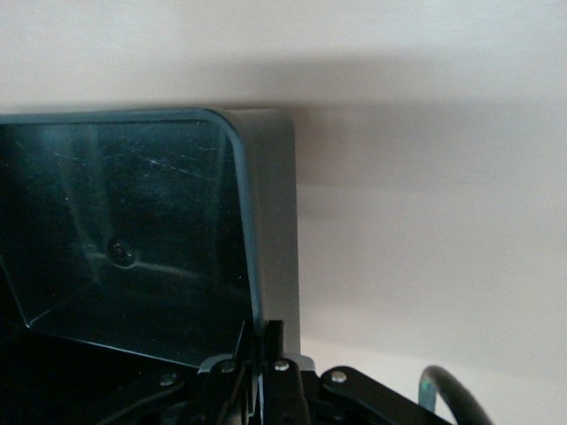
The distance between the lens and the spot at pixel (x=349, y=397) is ten centimetres.
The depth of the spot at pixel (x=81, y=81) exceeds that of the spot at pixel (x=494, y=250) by five centimetres.
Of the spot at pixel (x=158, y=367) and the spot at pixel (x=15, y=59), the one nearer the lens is the spot at pixel (x=158, y=367).
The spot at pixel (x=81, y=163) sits twenty-seven centimetres from the camera.
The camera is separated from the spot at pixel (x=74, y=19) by thirty-two centimetres.
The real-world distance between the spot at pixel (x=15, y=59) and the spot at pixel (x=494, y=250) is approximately fifty-two centimetres.
